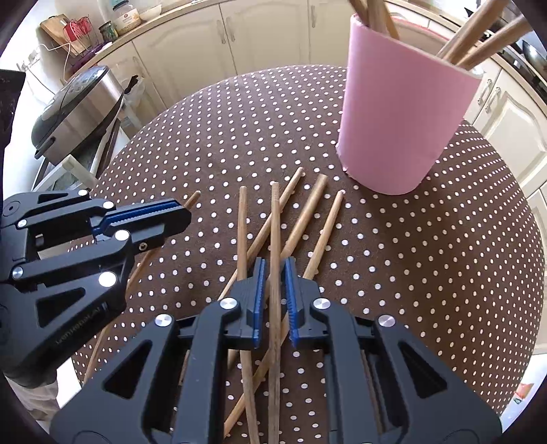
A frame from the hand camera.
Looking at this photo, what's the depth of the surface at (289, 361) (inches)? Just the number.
3.6
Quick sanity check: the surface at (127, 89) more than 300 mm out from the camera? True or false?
true
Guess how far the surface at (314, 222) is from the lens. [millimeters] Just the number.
127
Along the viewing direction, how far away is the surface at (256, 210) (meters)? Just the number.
0.135
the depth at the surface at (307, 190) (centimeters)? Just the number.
13.7
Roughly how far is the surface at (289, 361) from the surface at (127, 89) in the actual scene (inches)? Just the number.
40.5
